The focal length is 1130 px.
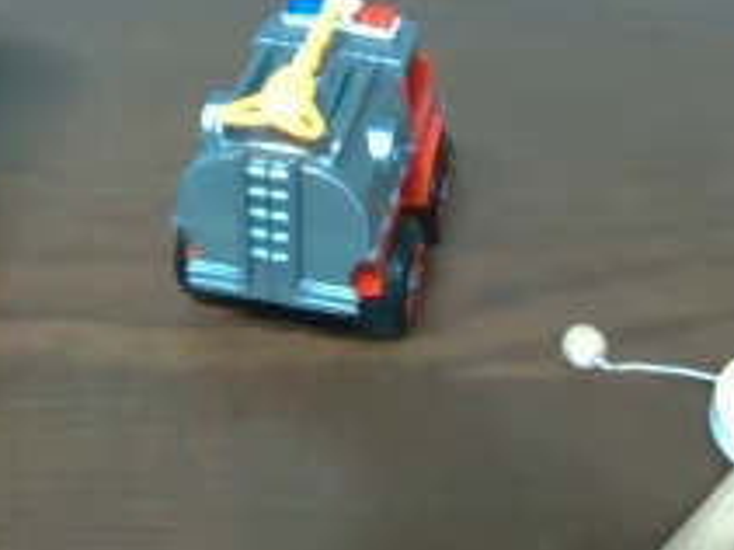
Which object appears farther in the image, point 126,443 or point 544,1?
point 544,1

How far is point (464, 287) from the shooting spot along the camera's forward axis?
0.324 m

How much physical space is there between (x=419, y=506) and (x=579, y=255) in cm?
10.8

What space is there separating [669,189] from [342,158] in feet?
0.473

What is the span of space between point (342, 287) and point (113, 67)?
6.79 inches

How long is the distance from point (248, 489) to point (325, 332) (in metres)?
0.057

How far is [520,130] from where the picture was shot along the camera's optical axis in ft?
1.272

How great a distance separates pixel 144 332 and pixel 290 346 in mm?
40

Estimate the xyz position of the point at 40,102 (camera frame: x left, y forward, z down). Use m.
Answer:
(0.111, 0.389, -0.059)

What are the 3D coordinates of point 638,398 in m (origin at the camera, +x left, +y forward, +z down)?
(-0.071, 0.291, 0.032)

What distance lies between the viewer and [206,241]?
11.11 inches

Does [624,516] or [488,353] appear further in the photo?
[488,353]

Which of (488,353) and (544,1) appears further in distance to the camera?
(544,1)

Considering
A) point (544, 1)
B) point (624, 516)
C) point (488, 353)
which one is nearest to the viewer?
point (624, 516)

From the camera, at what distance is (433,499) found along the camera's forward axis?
0.864 ft

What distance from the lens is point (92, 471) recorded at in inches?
10.49

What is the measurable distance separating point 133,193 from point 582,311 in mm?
142

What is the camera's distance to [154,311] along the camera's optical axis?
0.311m

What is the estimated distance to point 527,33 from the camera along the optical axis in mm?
444

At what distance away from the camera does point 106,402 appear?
0.931ft

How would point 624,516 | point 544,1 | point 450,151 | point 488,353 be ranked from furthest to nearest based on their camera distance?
point 544,1 > point 450,151 > point 488,353 > point 624,516

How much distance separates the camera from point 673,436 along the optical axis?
0.925ft

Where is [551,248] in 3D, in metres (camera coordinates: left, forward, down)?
(-0.055, 0.338, -0.008)
